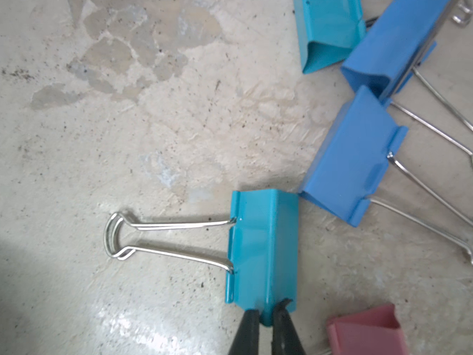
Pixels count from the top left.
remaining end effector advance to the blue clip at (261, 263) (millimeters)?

17 mm

